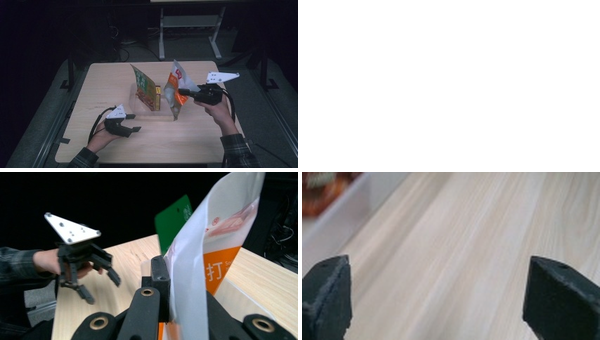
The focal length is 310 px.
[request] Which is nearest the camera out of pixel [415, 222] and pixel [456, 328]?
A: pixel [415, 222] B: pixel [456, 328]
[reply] B
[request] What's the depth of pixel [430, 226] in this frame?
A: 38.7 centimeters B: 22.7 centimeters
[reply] B
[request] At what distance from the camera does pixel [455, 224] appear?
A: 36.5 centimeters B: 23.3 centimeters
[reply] B
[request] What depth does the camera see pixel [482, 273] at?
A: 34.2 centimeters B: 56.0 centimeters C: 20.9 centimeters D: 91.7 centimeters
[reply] C
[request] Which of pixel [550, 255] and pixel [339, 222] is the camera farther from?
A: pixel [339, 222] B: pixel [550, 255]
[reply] B
